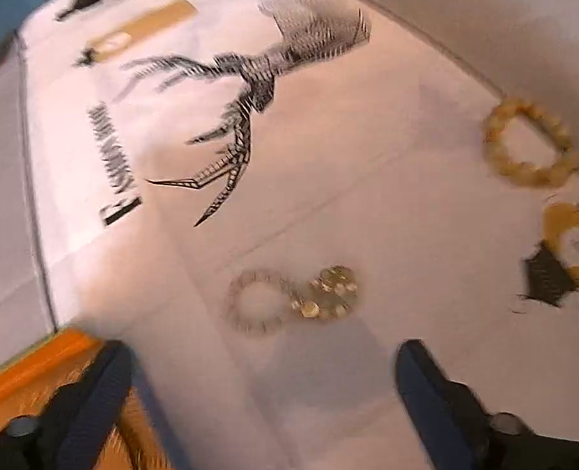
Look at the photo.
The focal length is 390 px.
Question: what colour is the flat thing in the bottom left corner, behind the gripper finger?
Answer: orange

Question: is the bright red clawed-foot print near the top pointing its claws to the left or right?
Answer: mostly left and down, but the print is black, not red

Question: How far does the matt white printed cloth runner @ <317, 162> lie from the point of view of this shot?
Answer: Close to 22.4 cm.

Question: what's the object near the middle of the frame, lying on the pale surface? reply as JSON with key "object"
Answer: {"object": "small beaded loop with a cluster of shiny gold beads at one end"}

